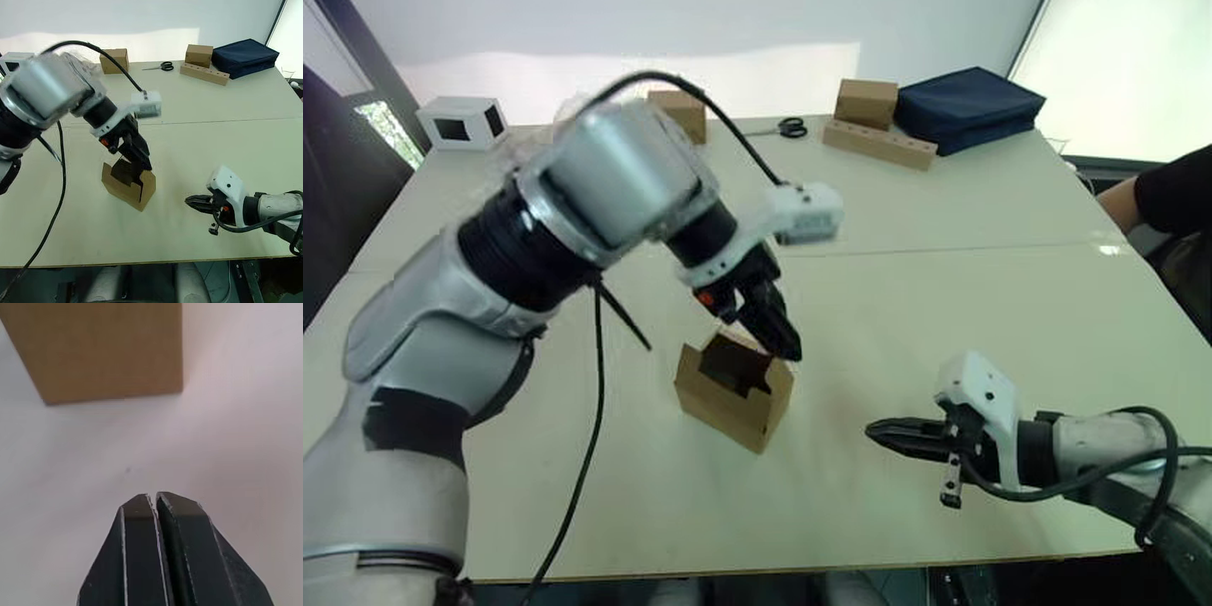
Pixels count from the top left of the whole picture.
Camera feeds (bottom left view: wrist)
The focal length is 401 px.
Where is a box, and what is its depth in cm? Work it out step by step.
Pixel: (93, 328)
Opposite edges: (1, 320), (181, 320)
Span in pixels = 181 - 1 = 180 px
Actual span ≈ 6.5 cm
Depth = focal length · actual span / span in pixels = 401 · 6.5 / 180 = 14.5 cm
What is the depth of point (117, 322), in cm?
14.4
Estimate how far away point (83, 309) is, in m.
0.14
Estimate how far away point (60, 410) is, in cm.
18.3
